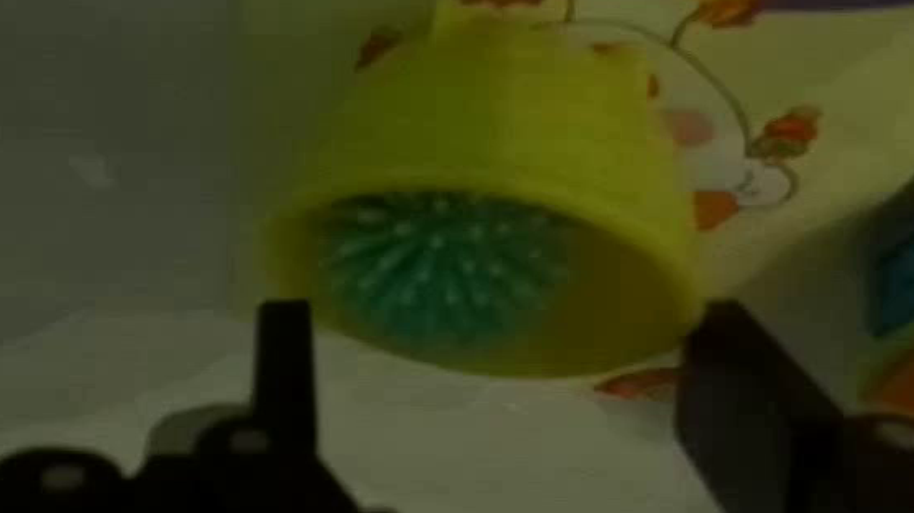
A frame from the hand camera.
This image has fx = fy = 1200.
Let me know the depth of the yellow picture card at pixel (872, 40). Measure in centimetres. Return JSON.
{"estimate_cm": 15.3}

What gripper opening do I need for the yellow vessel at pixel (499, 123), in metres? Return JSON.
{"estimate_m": 0.052}

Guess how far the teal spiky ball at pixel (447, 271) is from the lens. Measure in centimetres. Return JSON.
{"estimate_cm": 16.7}

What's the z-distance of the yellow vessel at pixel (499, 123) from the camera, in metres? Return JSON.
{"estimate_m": 0.149}

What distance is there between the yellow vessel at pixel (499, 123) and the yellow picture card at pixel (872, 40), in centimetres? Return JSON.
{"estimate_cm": 4.9}

